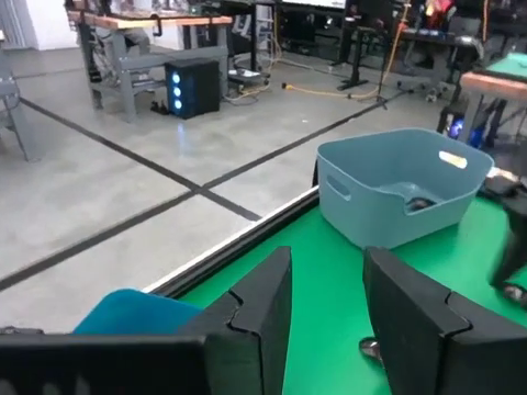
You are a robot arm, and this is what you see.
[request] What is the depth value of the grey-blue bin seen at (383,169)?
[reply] approx. 68.2 centimeters
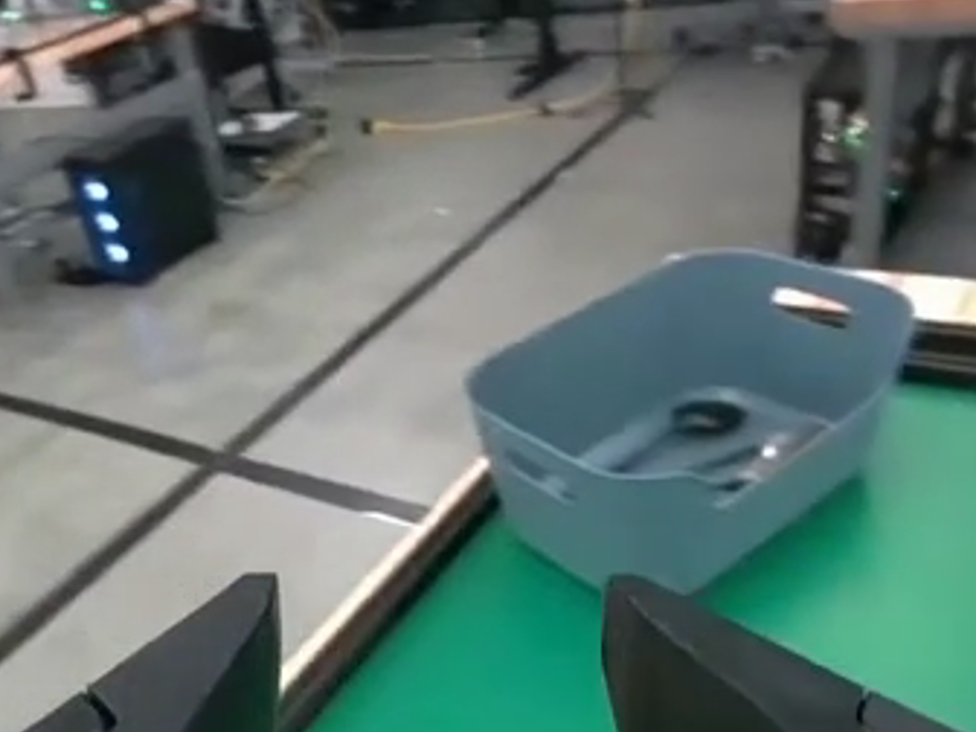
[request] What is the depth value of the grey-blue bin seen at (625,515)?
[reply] approx. 52.6 centimeters
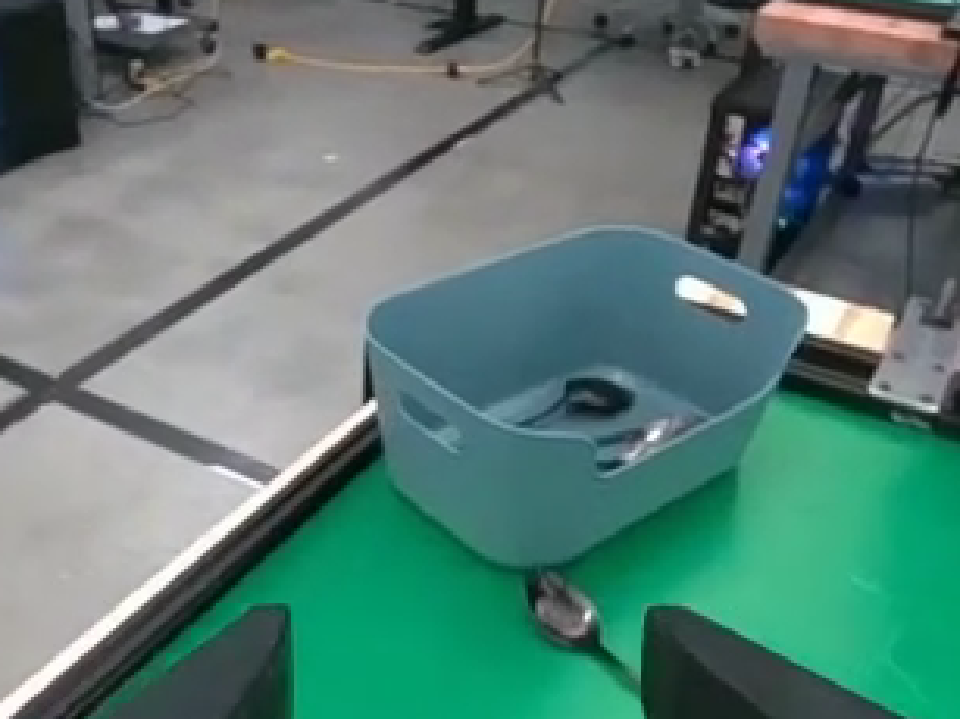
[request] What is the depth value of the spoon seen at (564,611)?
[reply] approx. 57.1 centimeters
